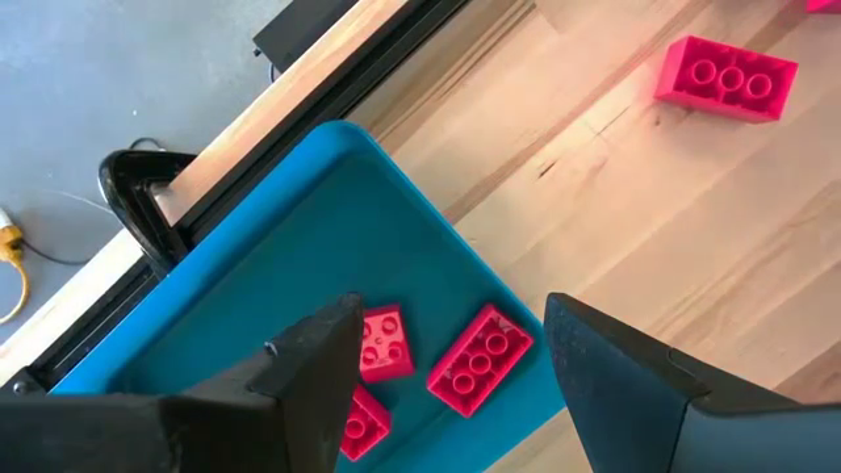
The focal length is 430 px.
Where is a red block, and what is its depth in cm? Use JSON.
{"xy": [489, 348], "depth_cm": 26.1}
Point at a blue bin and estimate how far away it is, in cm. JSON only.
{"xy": [334, 231], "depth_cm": 27.4}
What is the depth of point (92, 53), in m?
1.126
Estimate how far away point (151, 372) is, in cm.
29.1
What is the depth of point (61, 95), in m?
1.142
